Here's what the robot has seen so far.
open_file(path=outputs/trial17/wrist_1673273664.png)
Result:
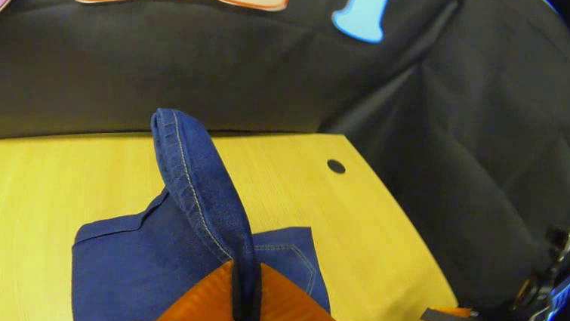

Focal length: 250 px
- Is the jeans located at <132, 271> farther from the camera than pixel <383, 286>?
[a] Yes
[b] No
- [b]
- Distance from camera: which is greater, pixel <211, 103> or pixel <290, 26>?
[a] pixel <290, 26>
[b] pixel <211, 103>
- [b]
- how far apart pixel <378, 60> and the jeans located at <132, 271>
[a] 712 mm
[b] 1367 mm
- [a]
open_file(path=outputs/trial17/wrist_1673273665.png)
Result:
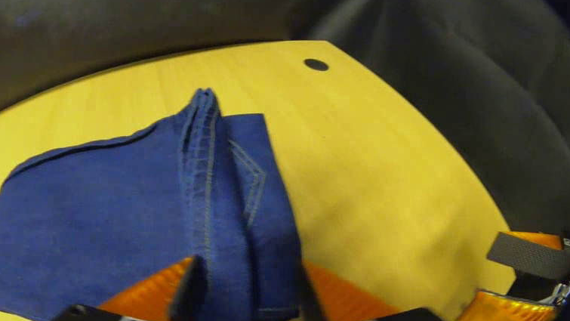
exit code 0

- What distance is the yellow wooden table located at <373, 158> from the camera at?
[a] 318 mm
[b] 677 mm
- [a]
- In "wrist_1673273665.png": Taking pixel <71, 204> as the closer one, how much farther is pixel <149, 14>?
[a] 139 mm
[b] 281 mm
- [a]
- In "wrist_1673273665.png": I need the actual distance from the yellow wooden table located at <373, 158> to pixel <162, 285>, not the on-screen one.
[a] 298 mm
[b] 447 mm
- [a]
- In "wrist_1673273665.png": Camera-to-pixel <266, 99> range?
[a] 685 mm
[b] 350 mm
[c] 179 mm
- [b]
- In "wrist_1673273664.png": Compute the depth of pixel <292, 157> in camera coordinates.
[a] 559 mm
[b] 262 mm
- [a]
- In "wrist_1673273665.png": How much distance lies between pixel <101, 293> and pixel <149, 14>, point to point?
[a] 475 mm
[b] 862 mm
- [a]
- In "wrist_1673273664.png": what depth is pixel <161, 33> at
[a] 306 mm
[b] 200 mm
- [a]
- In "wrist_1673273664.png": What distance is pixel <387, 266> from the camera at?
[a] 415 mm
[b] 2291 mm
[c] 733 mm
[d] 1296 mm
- [a]
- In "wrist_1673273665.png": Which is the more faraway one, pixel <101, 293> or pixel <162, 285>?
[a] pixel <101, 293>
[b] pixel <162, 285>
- [a]
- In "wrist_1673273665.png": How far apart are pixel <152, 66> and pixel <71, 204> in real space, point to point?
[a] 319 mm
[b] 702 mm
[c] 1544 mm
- [a]
